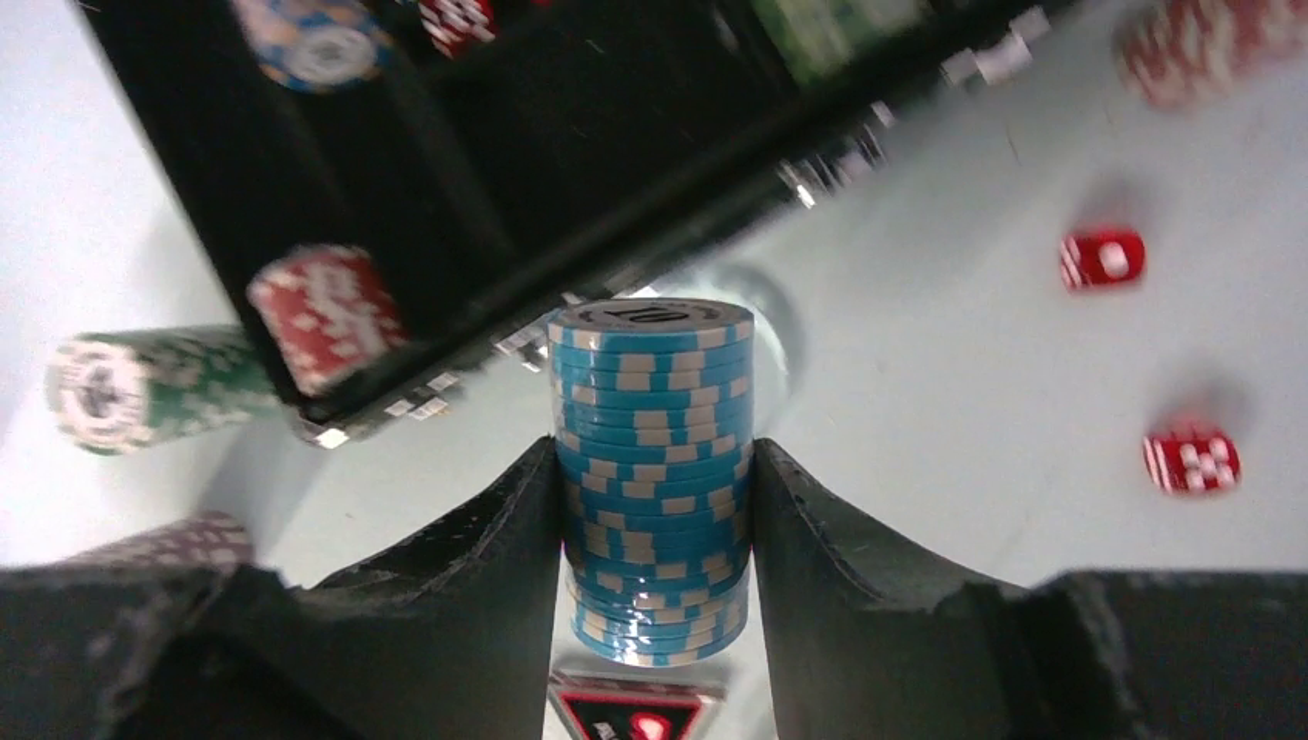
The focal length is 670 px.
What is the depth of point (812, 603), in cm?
8.2
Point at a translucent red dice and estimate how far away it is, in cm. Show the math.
Location: (1102, 255)
Edge pixels: (1099, 230), (1106, 287)
Apparent span = √((1106 - 1099)² + (287 - 230)²) = 57 px
Actual span ≈ 1.7 cm
Distance = focal length · actual span / apparent span = 670 · 1.7 / 57 = 20.0 cm
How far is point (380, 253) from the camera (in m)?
0.23
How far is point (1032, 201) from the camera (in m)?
0.21
